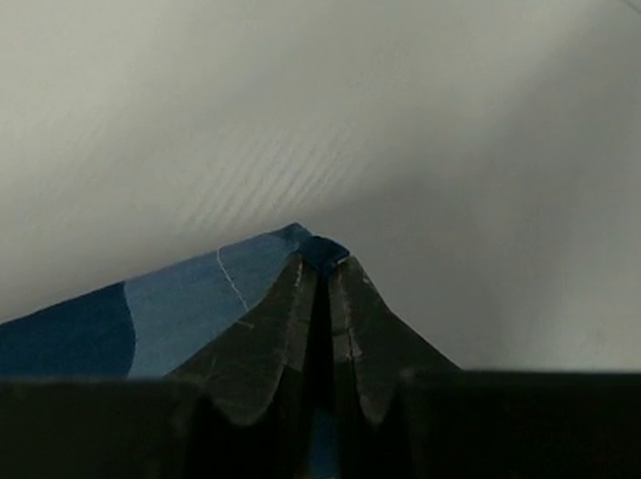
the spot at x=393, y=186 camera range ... 25 cm.
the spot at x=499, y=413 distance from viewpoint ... 3 cm.
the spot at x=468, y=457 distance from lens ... 3 cm.
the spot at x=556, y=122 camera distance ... 24 cm.
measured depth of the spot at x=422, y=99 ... 25 cm.
